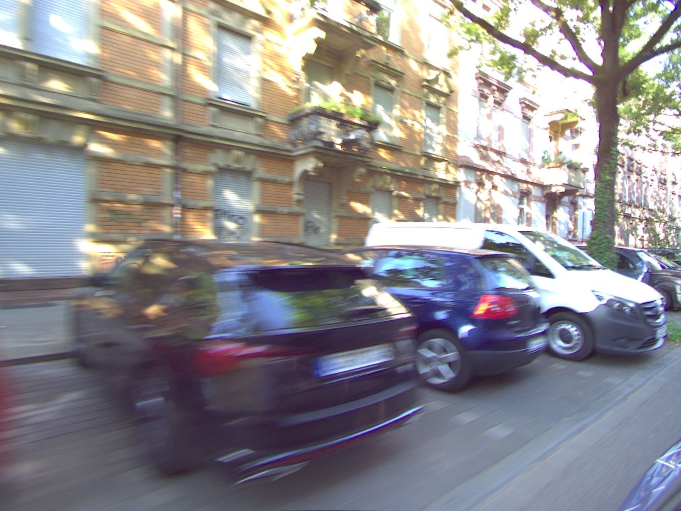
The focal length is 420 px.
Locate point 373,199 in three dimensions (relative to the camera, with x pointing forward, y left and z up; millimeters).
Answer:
(14456, -1129, 1826)

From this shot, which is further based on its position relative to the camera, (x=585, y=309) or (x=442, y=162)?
(x=442, y=162)

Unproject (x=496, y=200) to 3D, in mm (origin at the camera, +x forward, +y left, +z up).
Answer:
(19771, -7248, 2449)

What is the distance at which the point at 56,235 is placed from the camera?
825cm

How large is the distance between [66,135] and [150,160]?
1.59 m

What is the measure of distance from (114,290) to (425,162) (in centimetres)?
1375

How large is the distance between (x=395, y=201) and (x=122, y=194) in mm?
9003

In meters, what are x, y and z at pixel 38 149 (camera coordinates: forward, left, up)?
(7.99, 5.82, 1.96)

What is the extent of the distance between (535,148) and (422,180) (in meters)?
9.78

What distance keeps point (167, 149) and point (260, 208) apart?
2.72 m

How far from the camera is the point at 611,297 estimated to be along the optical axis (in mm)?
5617

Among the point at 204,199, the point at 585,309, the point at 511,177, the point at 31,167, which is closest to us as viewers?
the point at 585,309

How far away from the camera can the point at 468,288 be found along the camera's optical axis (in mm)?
4327

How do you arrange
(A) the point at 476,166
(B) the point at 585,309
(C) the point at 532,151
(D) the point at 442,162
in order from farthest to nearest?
(C) the point at 532,151, (A) the point at 476,166, (D) the point at 442,162, (B) the point at 585,309

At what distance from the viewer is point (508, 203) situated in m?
20.1

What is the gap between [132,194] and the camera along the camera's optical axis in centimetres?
890

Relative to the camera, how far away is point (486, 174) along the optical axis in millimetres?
18532

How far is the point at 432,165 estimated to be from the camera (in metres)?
16.3

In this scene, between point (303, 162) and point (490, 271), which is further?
point (303, 162)

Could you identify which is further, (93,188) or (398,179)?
(398,179)

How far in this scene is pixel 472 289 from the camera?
14.2 ft

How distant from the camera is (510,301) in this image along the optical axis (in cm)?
432

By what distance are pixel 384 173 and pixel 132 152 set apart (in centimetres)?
804
